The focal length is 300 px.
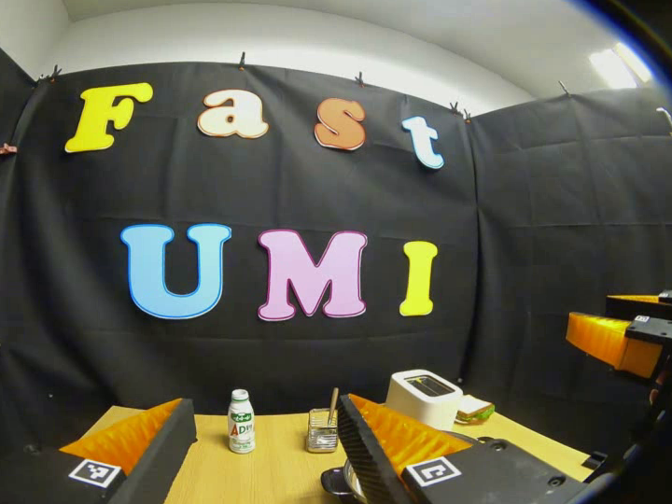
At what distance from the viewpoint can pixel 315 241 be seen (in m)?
0.97

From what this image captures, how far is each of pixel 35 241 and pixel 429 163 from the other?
1499 millimetres

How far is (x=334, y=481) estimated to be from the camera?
1.353ft

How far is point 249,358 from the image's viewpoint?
852mm

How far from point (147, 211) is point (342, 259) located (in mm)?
651

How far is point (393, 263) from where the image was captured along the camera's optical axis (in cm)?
106.5

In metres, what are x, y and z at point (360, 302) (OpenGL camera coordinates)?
(0.088, -0.194, -1.005)

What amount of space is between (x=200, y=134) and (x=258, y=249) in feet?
1.60

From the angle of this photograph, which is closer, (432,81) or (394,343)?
(394,343)

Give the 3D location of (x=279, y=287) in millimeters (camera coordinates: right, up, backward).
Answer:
(-173, -127, -908)

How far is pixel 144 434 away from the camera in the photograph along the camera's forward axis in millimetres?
82

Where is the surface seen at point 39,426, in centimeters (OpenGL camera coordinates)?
(-90.7, -65.9, -42.6)

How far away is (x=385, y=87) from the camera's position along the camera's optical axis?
1217 mm

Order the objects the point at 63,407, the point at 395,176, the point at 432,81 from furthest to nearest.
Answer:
the point at 432,81 > the point at 395,176 > the point at 63,407

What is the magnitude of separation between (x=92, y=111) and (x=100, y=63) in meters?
0.35

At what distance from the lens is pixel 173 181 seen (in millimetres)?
804

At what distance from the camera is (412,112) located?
47.16 inches

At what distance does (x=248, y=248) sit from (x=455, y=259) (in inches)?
32.53

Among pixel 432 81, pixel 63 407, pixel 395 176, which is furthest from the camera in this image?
pixel 432 81

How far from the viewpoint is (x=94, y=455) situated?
0.178ft

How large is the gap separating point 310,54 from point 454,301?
4.473 ft

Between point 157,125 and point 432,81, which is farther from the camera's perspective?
point 432,81
